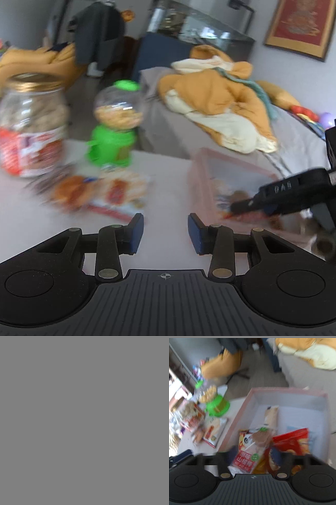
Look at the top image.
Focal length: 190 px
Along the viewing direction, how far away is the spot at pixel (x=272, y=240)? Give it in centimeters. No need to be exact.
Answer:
8 cm
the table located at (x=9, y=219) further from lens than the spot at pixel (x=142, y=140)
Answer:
no
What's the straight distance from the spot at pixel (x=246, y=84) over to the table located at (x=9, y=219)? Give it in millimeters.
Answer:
1266 mm
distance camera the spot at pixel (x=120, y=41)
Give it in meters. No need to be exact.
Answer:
1.17 m
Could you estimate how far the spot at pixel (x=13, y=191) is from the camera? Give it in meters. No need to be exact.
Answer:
0.20 m
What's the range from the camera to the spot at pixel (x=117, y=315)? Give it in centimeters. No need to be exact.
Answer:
4 cm
